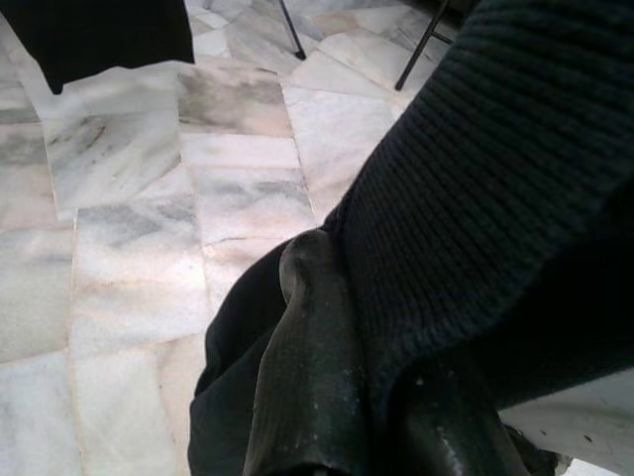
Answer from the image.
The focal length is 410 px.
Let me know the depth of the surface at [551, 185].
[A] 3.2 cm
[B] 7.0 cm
[B] 7.0 cm

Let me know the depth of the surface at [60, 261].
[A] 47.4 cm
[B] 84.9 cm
[B] 84.9 cm

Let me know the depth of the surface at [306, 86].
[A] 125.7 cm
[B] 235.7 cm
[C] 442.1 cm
[A] 125.7 cm

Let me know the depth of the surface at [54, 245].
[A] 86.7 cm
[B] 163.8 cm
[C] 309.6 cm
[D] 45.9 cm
[A] 86.7 cm

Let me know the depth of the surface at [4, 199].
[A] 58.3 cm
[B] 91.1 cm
[B] 91.1 cm

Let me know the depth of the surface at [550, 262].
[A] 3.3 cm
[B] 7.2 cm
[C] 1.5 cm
[B] 7.2 cm

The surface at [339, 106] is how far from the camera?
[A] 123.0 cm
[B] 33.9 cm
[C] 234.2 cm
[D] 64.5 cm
[A] 123.0 cm

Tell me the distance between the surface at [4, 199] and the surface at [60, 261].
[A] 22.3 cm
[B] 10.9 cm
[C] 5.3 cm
[A] 22.3 cm

